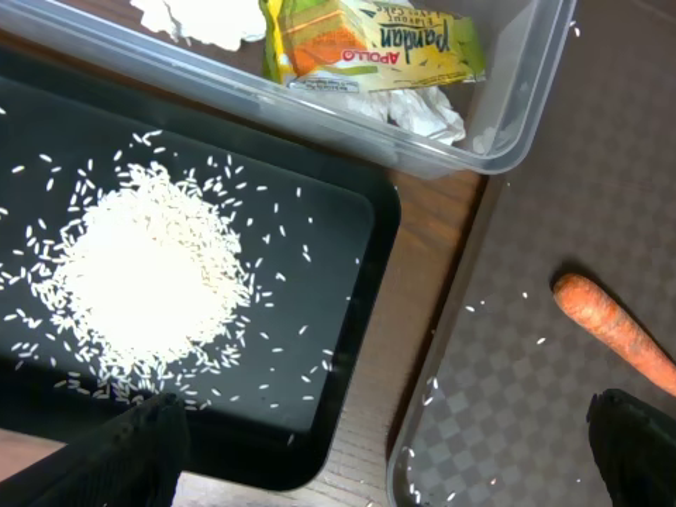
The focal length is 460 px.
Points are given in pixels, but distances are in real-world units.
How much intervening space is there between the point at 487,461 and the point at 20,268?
31.6 centimetres

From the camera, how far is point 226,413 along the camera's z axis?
0.292m

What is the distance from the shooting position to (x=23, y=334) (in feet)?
0.945

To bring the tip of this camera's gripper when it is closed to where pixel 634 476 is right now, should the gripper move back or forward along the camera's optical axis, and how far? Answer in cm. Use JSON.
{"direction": "back", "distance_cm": 2.5}

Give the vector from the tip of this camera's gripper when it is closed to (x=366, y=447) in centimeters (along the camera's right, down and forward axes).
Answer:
(1.0, 9.3, 20.3)

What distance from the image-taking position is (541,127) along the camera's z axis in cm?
29.9

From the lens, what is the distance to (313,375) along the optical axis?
294 millimetres

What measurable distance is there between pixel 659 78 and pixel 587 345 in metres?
0.198

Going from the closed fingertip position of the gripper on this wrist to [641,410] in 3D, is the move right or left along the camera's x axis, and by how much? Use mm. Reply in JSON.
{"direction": "right", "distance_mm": 44}

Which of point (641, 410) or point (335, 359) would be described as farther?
point (335, 359)

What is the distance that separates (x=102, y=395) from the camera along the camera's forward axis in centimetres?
29.0

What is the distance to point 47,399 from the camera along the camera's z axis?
11.21 inches

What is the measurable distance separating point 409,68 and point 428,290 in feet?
0.453

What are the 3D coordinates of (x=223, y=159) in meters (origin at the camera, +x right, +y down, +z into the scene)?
(-0.070, -0.058, 0.292)

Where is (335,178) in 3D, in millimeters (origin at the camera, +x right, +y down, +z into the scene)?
(-1, -47, 291)

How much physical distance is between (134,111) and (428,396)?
0.833ft

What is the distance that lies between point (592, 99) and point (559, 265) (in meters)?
0.118

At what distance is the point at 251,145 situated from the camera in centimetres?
28.6

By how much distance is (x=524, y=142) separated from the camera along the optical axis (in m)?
0.202

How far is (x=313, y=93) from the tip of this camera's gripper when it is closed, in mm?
195

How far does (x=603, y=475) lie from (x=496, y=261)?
0.228 metres

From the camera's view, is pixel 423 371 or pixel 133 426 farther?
pixel 423 371

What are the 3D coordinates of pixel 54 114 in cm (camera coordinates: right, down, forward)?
(-16.7, -8.2, 28.8)

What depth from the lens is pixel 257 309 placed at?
293mm

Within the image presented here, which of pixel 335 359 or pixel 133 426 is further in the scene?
pixel 335 359
